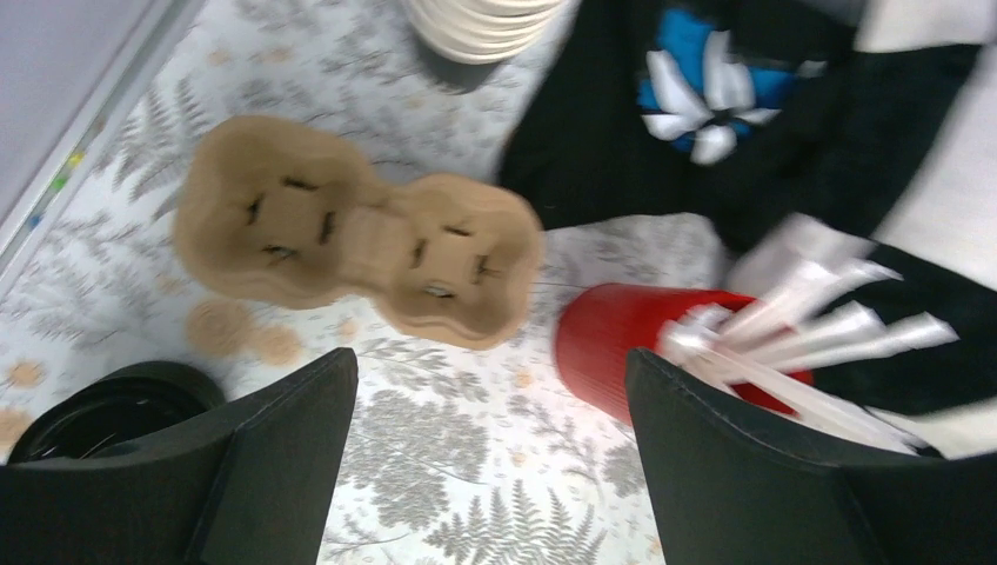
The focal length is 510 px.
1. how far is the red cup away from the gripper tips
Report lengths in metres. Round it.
0.21 m
